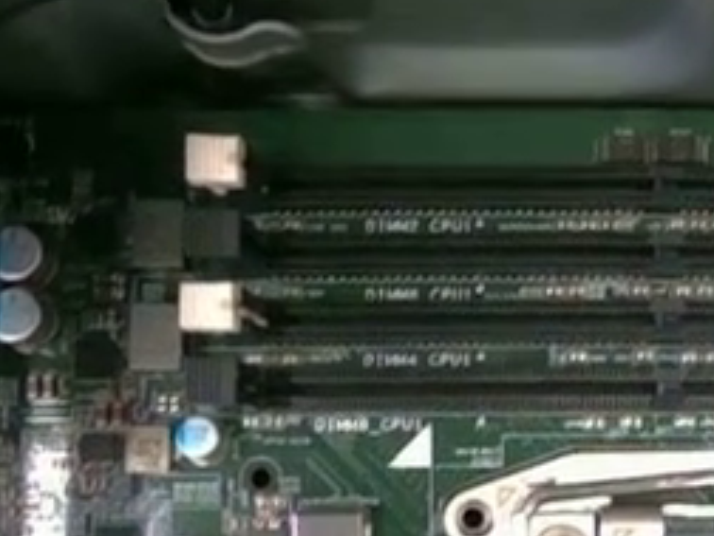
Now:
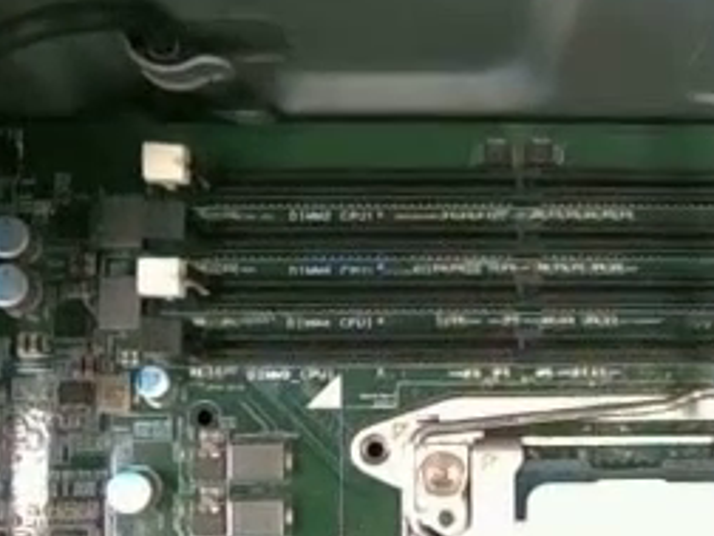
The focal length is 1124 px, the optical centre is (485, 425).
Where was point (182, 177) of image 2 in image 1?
[235, 178]
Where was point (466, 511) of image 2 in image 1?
out of view
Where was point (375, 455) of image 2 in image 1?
[474, 525]
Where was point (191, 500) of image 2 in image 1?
out of view
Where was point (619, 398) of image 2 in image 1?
out of view
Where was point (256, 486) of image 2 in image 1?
out of view
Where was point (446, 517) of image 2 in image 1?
out of view
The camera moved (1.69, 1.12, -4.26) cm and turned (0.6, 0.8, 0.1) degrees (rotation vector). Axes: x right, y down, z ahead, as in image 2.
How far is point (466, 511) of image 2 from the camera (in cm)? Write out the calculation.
Match in image 1: out of view, so can't triangulate
Depth by eye ≈ 20.8 cm
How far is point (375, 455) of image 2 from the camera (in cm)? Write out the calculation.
Match in image 1: (474, 525)
Lens distortion: small
Without the rotation = (474, 525) rotated by (-0.6, -0.8, -0.1) degrees = (458, 537)
Shift in x = 458 − 375 = 83 px
Pixels from centre = 458 − 485 = -27 px
Depth = (focal length × move right − pixels from centre × move ahead) ÷ shift = (1124 × 1.69 − (-27) × (-4.26)) ÷ 83 = (1899.56 − 115.02) ÷ 83 = 1784.54 ÷ 83 = 21.5 cm
